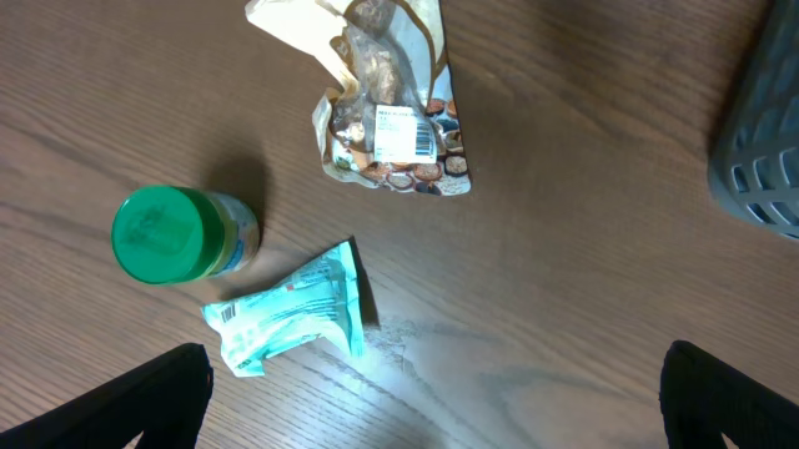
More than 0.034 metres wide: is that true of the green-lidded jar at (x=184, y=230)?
Yes
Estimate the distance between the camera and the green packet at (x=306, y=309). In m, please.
Approximately 0.290 metres
